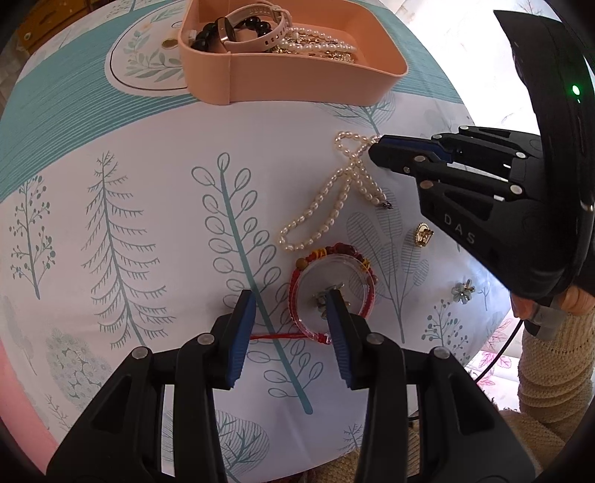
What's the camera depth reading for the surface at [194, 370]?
about 60 mm
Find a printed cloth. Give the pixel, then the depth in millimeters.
[148, 185], 139 mm
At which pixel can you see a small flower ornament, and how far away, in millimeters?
[462, 292], 183 mm
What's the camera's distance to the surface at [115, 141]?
about 134 mm
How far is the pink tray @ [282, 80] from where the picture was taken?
about 143 mm
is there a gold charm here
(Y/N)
Y
